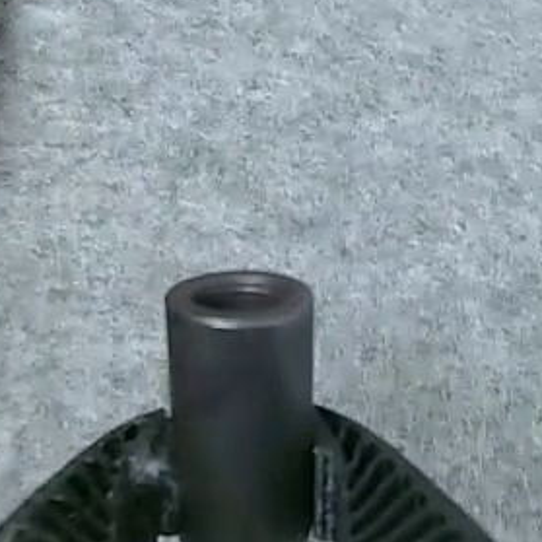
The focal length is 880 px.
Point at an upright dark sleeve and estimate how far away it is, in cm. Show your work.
Location: (243, 416)
Opposite edges: (169, 420), (313, 418)
Apparent span = sqrt((313 - 169)^2 + (420 - 418)^2) = 144 px
Real span ≈ 1.9 cm
Depth = focal length * real span / apparent span = 880 * 1.9 / 144 = 11.6 cm
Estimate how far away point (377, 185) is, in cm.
22.4
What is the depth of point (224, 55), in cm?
23.1
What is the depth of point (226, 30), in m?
0.235
